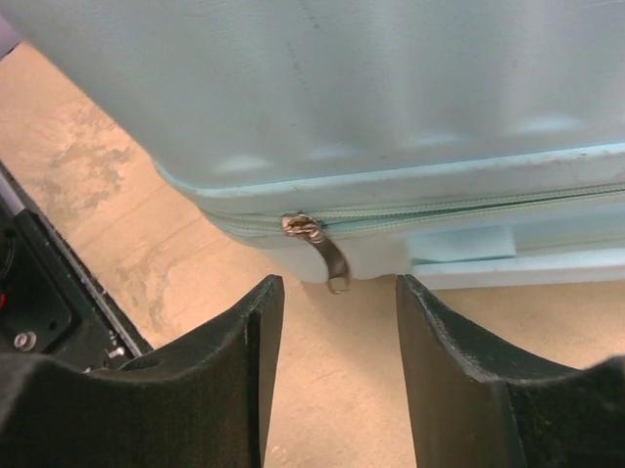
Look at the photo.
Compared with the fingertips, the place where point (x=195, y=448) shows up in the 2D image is lower.
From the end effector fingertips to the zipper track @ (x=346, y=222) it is 2.4 centimeters.
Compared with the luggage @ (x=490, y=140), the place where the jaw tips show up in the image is lower.
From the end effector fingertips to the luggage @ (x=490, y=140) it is 6.8 centimeters.
